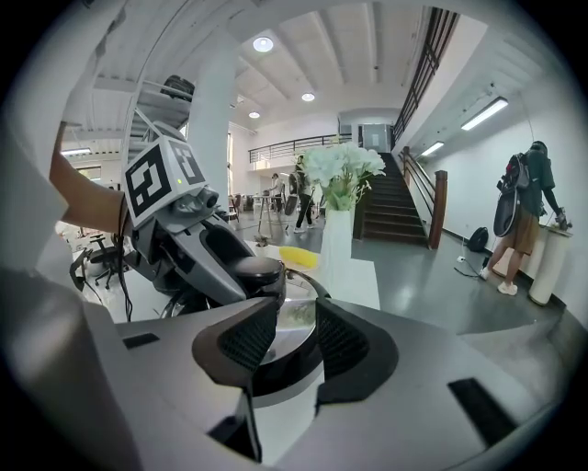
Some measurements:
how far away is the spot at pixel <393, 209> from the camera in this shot 259.0 centimeters or so.
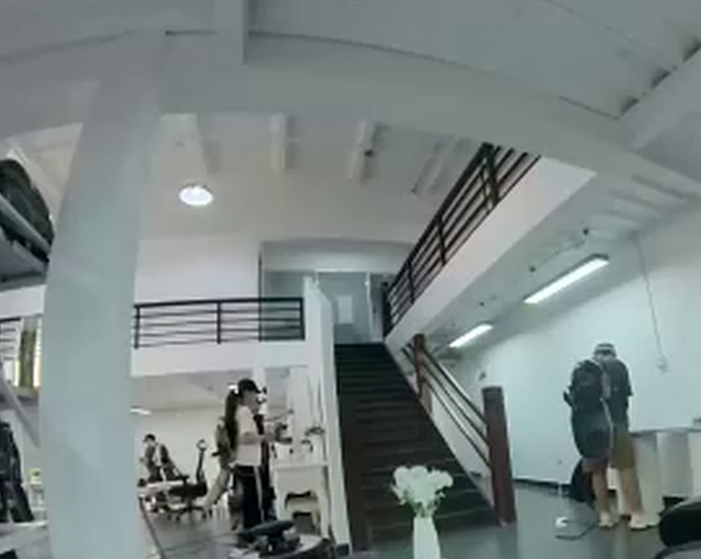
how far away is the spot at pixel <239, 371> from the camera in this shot 711.7 centimeters or so.
